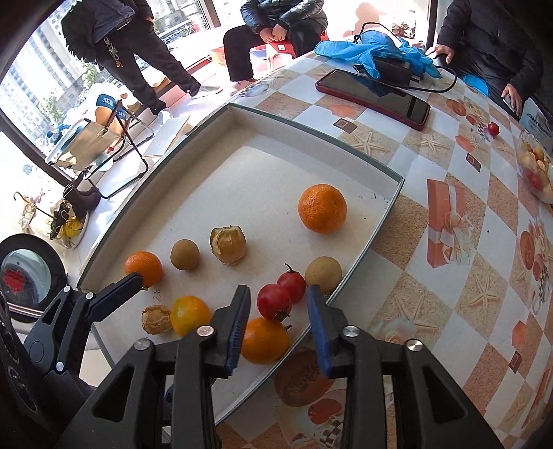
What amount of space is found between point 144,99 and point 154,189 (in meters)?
1.484

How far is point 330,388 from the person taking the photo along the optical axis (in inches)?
4.99

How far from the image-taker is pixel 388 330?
0.444ft

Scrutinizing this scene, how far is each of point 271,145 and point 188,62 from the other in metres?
1.902

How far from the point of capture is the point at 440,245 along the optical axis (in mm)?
149

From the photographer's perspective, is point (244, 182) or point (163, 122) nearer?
point (244, 182)

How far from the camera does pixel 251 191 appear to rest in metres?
0.197

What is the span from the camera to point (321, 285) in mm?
138

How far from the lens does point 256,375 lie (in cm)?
13.8

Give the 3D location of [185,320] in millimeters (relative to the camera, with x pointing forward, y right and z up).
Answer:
(132, -66, -60)

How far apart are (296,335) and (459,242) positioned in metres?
0.170

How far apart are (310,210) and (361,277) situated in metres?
0.065

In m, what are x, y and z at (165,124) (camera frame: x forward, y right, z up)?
(0.904, -0.604, 0.593)

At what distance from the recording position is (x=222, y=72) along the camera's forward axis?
4.254 ft

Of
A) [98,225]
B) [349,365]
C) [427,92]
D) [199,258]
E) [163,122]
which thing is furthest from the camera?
[163,122]

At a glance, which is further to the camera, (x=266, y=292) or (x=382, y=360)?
(x=266, y=292)

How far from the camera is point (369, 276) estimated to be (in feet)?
0.504
